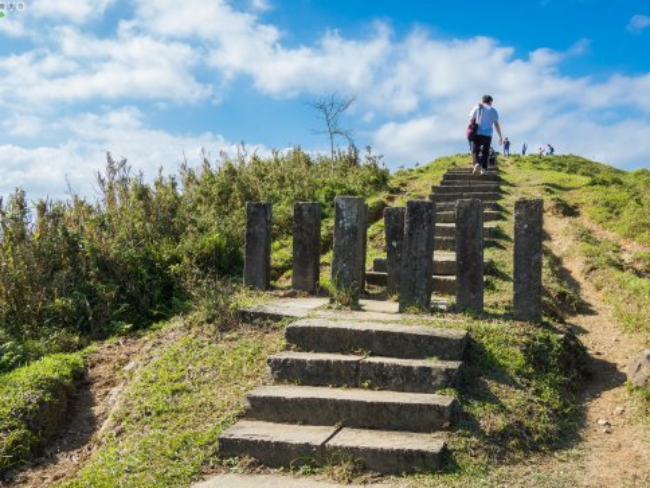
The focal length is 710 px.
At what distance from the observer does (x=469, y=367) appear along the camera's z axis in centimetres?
619

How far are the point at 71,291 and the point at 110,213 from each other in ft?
6.20

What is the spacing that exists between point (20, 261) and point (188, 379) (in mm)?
3410

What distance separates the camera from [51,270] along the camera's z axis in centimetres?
893

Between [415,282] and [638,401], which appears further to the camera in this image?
[415,282]

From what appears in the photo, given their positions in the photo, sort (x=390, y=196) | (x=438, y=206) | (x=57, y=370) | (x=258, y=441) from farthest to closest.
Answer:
1. (x=390, y=196)
2. (x=438, y=206)
3. (x=57, y=370)
4. (x=258, y=441)

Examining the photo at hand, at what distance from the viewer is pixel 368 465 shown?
5.18 m

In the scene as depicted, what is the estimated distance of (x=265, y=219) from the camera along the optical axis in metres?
8.48

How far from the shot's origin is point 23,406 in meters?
6.42

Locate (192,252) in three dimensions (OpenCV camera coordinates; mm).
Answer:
(-1754, 108, 9502)

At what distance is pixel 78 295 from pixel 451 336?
469 centimetres

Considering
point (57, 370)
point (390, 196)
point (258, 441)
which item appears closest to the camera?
point (258, 441)

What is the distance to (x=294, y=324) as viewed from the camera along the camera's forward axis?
6.70 meters

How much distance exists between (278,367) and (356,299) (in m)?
1.60

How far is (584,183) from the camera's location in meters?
15.6

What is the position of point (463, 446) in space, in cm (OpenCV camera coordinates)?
(103, 151, 523)

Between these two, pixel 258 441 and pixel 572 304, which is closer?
pixel 258 441

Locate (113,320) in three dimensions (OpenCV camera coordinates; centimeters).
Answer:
(-251, 91, 854)

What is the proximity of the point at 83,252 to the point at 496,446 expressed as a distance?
19.7 ft

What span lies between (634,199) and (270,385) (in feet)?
31.7

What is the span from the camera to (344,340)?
6.51 m

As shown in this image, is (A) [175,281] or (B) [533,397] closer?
(B) [533,397]

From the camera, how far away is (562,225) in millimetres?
12555
